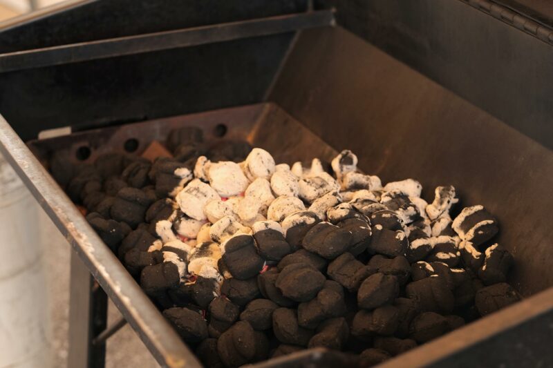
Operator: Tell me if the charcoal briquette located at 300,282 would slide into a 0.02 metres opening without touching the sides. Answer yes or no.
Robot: no
